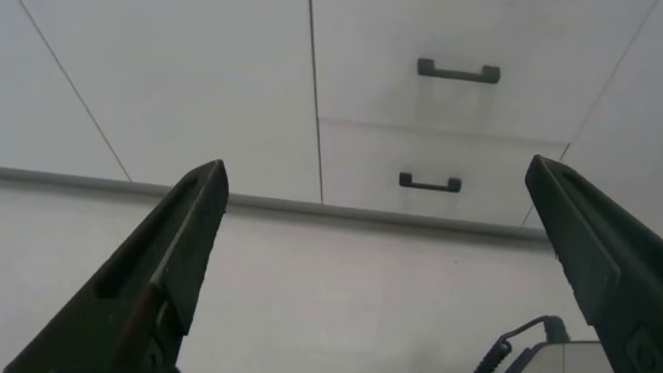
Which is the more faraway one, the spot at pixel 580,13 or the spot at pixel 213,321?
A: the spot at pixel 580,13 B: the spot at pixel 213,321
B: the spot at pixel 213,321
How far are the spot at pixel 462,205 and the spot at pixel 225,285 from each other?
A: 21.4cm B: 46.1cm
B: 46.1cm
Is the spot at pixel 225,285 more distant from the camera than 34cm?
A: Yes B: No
A: Yes
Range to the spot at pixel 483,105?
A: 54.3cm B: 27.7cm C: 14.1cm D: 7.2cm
A: 54.3cm
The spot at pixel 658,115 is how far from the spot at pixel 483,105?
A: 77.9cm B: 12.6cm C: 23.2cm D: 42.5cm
C: 23.2cm
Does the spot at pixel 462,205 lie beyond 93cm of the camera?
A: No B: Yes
A: No
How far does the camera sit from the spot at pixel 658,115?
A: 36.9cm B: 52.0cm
B: 52.0cm
